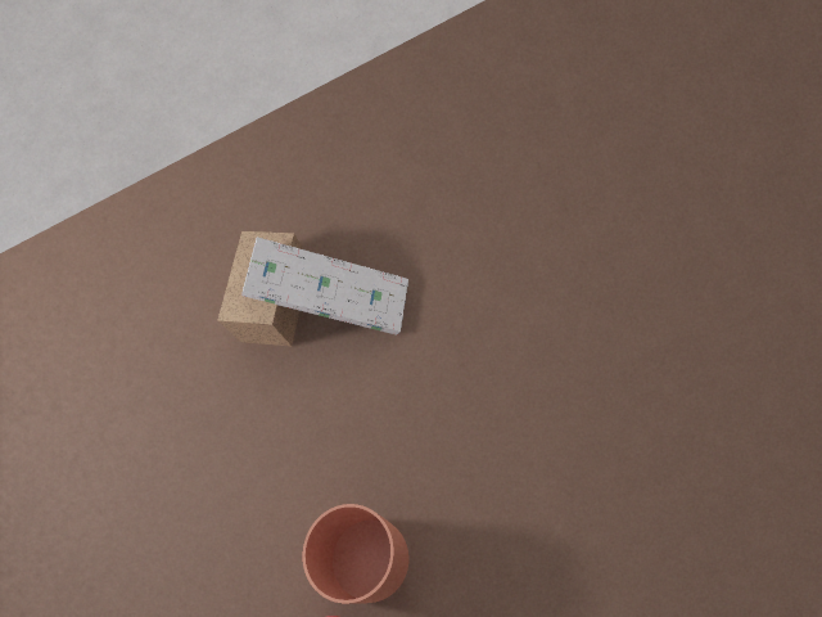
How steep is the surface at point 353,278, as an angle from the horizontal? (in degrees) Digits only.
28

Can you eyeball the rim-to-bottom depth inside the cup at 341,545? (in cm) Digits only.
7.6

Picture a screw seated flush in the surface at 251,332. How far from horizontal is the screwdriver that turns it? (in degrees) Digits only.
0

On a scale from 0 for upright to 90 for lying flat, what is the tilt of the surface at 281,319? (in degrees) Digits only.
0

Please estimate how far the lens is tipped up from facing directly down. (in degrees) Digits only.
26

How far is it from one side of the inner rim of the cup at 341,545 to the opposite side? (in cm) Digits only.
6.8

